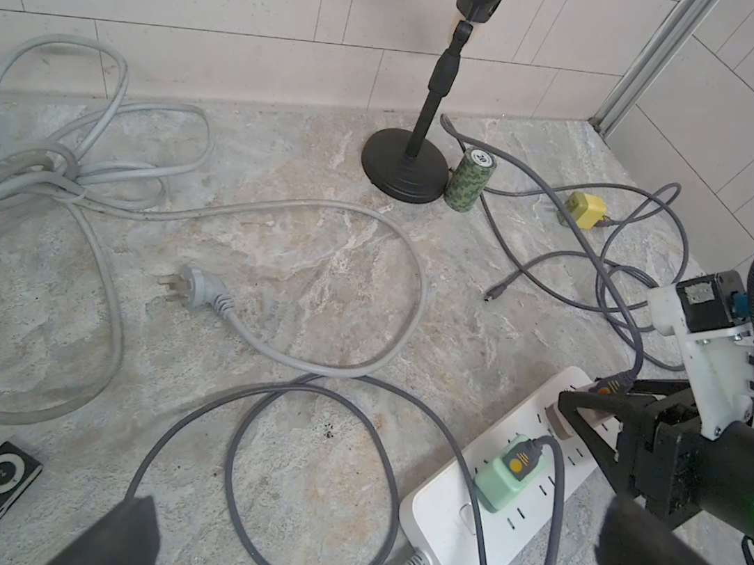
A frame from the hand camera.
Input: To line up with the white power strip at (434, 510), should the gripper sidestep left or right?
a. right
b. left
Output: a.
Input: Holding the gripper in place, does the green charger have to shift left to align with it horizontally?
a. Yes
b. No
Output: a.
